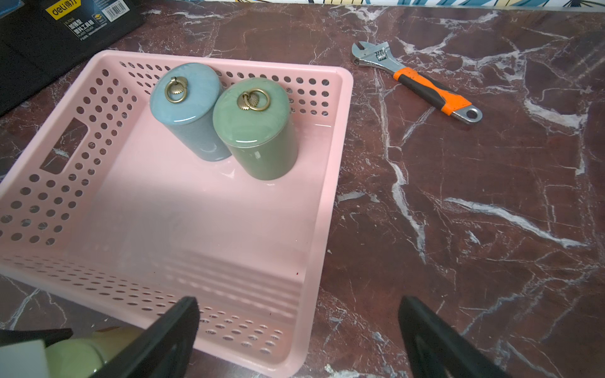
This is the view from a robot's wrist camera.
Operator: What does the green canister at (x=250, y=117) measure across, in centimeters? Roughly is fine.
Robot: About 7 centimeters.
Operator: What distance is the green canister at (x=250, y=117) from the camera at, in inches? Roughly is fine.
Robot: About 8 inches.
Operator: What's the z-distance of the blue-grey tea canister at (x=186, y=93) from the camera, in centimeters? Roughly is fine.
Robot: About 22 centimeters.
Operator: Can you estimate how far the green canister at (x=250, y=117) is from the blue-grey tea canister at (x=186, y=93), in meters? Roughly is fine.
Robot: About 0.08 meters.
